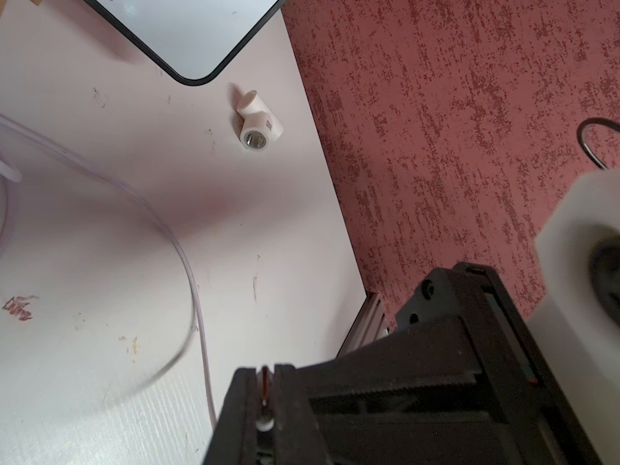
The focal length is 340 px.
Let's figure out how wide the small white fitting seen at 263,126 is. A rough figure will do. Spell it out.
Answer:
Six centimetres.
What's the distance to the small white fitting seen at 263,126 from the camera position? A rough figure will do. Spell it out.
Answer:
Forty-three centimetres.
